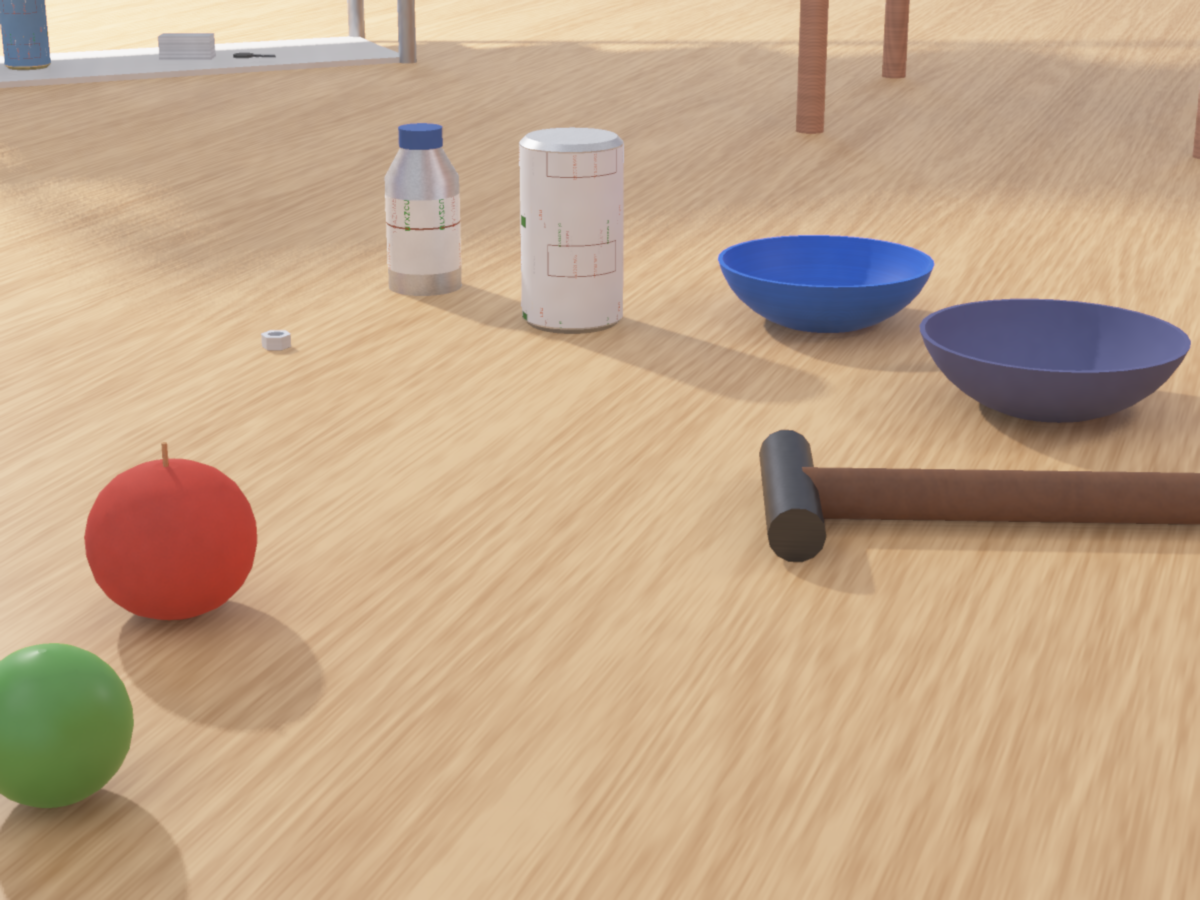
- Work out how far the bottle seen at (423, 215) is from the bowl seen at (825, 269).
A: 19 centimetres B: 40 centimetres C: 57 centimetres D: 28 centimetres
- D
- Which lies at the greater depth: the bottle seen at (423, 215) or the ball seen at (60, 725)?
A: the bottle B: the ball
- A
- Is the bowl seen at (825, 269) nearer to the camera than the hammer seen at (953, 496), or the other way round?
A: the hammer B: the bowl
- A
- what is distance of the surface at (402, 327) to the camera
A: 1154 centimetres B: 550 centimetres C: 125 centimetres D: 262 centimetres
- C
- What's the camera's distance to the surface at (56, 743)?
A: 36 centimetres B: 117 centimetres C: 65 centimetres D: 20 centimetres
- C
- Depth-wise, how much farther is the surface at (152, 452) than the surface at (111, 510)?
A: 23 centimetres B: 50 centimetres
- A
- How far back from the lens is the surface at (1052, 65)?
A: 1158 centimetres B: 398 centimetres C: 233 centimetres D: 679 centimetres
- C
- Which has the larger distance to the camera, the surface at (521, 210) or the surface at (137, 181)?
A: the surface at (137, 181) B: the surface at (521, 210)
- A
